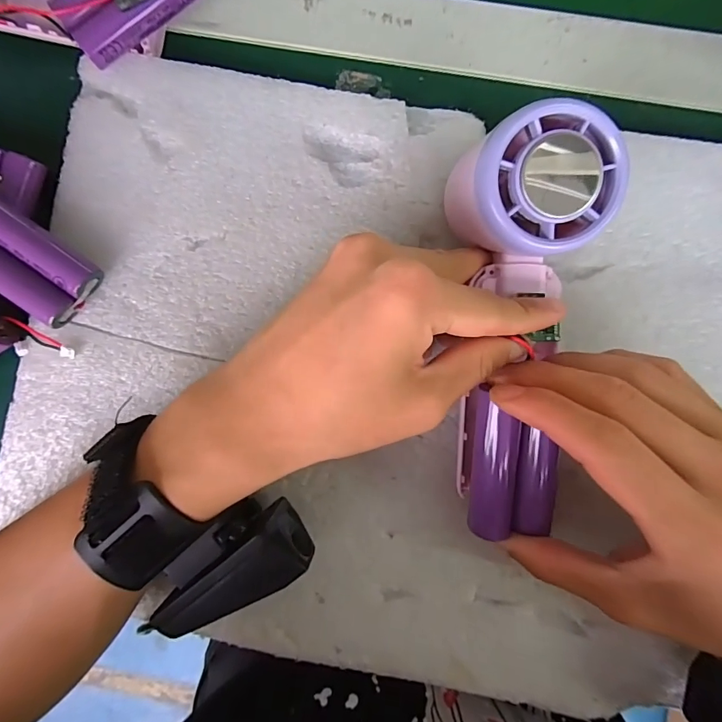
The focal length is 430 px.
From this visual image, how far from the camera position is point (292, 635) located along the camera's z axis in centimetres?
21.8

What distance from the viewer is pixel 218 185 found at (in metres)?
0.208

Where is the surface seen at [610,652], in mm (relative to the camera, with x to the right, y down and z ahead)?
(116, 136, 218)

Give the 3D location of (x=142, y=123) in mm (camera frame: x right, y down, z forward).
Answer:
(-113, -122, 205)

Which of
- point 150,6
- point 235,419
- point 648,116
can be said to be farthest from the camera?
point 648,116

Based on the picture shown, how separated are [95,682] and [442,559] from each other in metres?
1.096

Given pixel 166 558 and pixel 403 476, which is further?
pixel 403 476

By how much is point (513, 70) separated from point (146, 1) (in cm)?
18.6

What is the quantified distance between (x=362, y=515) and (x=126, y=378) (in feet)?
0.449

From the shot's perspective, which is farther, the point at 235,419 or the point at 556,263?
the point at 556,263

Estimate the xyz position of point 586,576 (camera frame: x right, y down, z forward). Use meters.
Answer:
(0.085, 0.082, 0.175)

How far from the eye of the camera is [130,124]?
0.204m

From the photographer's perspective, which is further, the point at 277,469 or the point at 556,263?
the point at 556,263

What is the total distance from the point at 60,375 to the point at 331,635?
0.187 meters

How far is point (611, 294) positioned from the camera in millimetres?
215

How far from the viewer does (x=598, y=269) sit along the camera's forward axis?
21.7 cm

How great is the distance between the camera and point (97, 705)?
92.4cm

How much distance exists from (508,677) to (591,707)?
0.131 ft

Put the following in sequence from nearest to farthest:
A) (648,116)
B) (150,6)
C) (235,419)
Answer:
(235,419) → (150,6) → (648,116)

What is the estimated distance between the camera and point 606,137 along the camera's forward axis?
0.515 feet

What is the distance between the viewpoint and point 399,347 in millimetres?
141

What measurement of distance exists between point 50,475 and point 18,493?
19 mm

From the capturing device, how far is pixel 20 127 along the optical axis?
21.1cm
